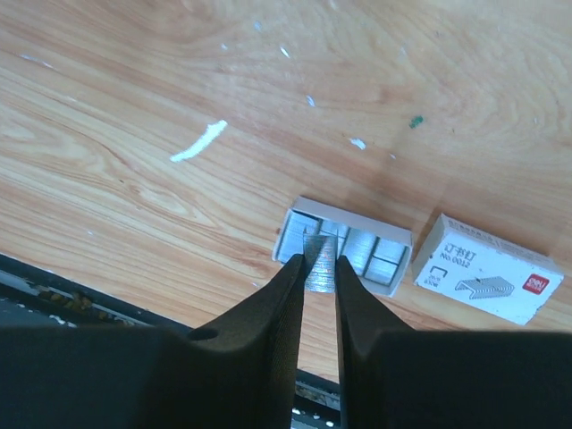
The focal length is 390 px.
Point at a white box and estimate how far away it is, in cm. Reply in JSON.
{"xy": [488, 269], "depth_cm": 16.1}
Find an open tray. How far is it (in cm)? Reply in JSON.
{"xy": [353, 216], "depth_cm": 17.3}
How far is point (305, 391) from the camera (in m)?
0.244
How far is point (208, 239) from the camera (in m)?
0.194
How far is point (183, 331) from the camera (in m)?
0.224
